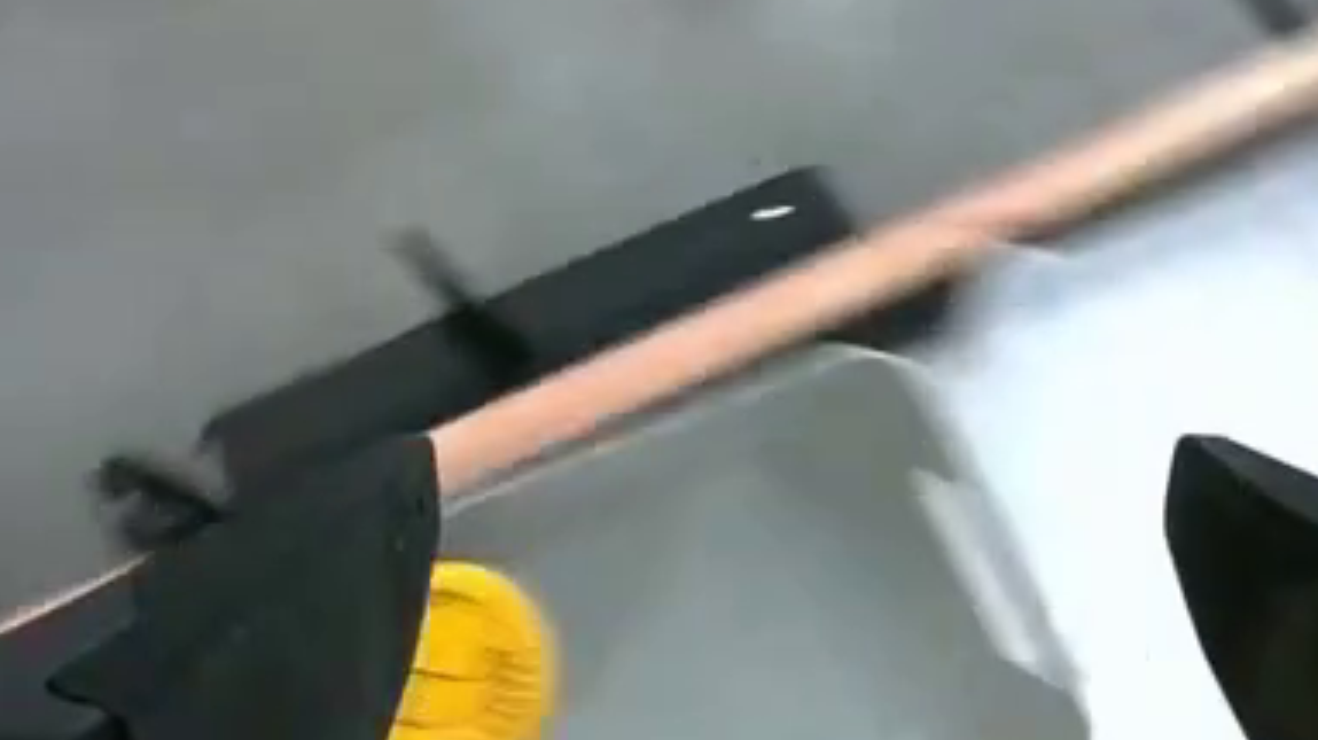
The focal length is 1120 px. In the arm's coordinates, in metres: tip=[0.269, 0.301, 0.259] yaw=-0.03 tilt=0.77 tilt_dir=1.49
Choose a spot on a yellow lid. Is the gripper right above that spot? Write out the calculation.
Yellow lid: pixel (480, 679)
Where the gripper would land: (707, 702)
Gap right in the picture ~ -0.064 m
Gap up in the picture ~ 0.002 m
Picture right, in the arm's axes = (cos(yaw), sin(yaw)) = (cos(-0.03), sin(-0.03)) = (1.000, -0.030)
Picture up, in the arm's axes = (-sin(yaw), cos(yaw)) = (0.030, 1.000)
Move = gap right * picture right + gap up * picture up = -0.064 * (1.000, -0.030) + 0.002 * (0.030, 1.000) = (-0.064, 0.004) m
New position = tip + move = (0.269, 0.301) + (-0.064, 0.004) = (0.205, 0.305) m
Distance to move = sqrt((-0.064)**2 + 0.004**2) = 0.064 m
Lined up (within 0.02 m)? 0.064 >= 0.02, so no
